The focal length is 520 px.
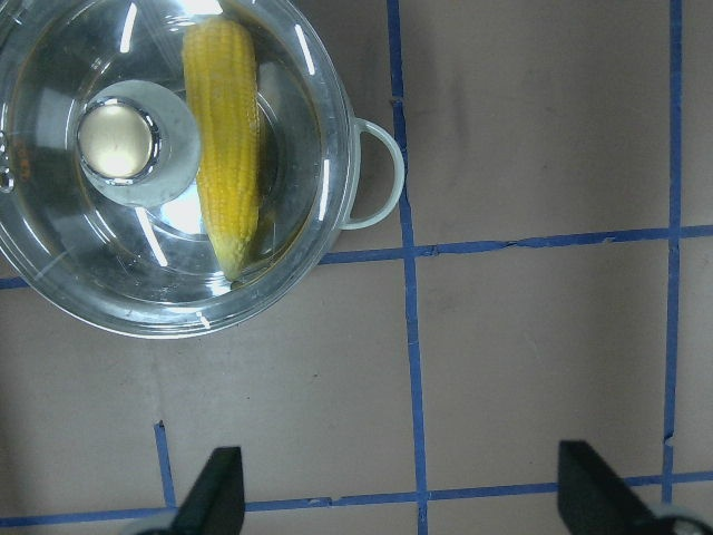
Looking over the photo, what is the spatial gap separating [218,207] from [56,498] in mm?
354

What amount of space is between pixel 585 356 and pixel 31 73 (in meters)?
0.485

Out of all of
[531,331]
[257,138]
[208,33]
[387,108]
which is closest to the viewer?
[208,33]

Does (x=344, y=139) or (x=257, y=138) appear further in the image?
(x=257, y=138)

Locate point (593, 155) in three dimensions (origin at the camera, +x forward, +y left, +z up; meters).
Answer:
(0.443, -0.202, 0.098)

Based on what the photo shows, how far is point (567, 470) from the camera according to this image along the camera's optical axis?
13.9 centimetres

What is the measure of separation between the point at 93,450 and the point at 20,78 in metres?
0.339

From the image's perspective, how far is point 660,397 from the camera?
1.573 feet

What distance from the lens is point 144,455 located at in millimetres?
489

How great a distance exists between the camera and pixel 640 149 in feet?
1.451

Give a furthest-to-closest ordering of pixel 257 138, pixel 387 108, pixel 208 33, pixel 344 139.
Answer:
pixel 387 108
pixel 257 138
pixel 208 33
pixel 344 139

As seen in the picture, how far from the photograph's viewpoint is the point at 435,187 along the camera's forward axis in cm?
44.9

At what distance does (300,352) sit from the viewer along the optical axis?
18.70 inches

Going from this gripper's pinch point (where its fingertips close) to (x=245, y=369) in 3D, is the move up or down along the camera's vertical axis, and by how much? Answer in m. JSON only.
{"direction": "down", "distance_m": 0.035}

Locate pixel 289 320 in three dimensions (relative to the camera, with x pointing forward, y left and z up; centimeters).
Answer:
(47.0, 6.3, -4.6)

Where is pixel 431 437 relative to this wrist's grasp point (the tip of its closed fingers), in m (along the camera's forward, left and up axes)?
(0.327, -0.057, -0.101)

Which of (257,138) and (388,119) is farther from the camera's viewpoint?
(388,119)

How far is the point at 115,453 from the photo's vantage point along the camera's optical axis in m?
0.489

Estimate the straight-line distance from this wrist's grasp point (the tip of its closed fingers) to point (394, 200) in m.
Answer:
0.198

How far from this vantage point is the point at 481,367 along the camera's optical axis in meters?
0.476

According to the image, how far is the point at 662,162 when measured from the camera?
1.456 ft

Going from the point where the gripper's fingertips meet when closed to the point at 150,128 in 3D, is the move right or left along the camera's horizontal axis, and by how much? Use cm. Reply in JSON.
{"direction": "left", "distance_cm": 11.6}

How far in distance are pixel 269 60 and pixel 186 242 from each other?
0.154 meters

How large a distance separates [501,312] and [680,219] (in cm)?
17.4

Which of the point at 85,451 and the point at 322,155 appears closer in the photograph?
the point at 322,155

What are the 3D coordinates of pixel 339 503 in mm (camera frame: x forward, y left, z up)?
(500, 18, -226)

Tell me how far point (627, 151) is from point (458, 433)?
0.293 metres
